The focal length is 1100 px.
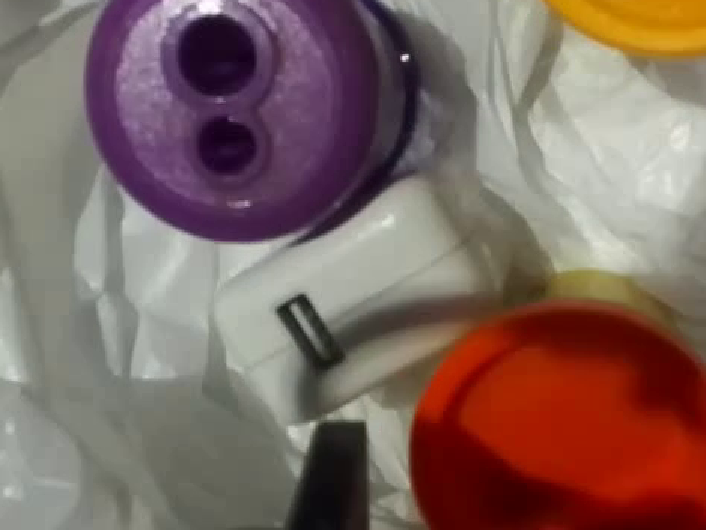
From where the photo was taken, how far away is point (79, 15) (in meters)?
0.180

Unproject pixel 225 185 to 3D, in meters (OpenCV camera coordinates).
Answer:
(-0.019, -0.012, 0.167)

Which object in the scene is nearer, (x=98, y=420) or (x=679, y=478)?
(x=679, y=478)

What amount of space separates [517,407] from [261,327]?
4.4 cm

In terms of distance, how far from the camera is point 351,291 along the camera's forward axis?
178mm

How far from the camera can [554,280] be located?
0.206 meters

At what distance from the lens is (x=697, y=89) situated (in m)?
0.201

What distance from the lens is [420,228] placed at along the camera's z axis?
17.4cm

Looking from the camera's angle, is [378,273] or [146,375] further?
[146,375]

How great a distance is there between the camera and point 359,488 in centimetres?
13.7

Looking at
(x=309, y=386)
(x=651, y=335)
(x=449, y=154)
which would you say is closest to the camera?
(x=651, y=335)

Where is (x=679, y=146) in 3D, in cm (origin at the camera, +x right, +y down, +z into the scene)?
(6.1, -2.2, 20.4)

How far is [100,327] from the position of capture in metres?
0.224

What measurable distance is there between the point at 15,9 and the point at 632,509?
12.1cm

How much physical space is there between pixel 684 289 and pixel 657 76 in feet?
0.133

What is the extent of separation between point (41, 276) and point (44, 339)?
1.2cm

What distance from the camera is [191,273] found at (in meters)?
0.226

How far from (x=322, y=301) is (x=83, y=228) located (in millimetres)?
65

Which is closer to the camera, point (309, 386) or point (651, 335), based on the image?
point (651, 335)

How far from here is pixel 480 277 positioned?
0.177 meters

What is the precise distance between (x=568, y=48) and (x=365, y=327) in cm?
6.8

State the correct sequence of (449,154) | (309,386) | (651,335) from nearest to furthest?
(651,335), (309,386), (449,154)

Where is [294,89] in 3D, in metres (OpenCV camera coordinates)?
(-0.008, -0.025, 0.163)
